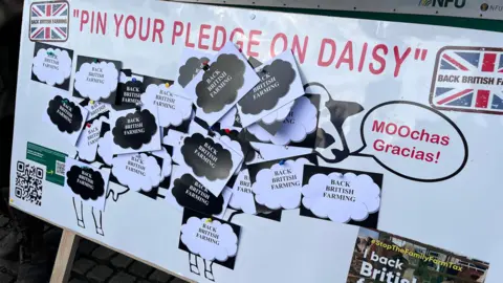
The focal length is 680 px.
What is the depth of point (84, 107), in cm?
137.7
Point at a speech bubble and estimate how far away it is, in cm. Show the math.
Position in the image: (413, 142)
Endpoints: (362, 124), (466, 159)
Apparent size = sqrt((466 - 362)^2 + (159 - 124)^2) = 110 px
True size ≈ 17.7 cm
Depth = focal length * true size / apparent size = 680 * 17.7 / 110 = 109.4 cm
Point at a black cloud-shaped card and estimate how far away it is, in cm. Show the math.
Position in the image: (221, 84)
Endpoints: (197, 115), (242, 56)
Apparent size = sqrt((242 - 197)^2 + (115 - 56)^2) = 74 px
True size ≈ 13.2 cm
Depth = focal length * true size / apparent size = 680 * 13.2 / 74 = 121.3 cm
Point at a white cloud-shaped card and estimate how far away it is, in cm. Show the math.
Position in the image: (342, 196)
Endpoints: (302, 194), (379, 198)
Apparent size = sqrt((379 - 302)^2 + (198 - 194)^2) = 77 px
True size ≈ 13.0 cm
Depth = focal length * true size / apparent size = 680 * 13.0 / 77 = 114.8 cm
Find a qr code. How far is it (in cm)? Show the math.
Position in the image: (28, 182)
Endpoints: (24, 162), (33, 202)
Apparent size = sqrt((33 - 24)^2 + (202 - 162)^2) = 41 px
True size ≈ 9.0 cm
Depth = focal length * true size / apparent size = 680 * 9.0 / 41 = 149.3 cm
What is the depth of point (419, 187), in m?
1.098
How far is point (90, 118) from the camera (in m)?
1.374
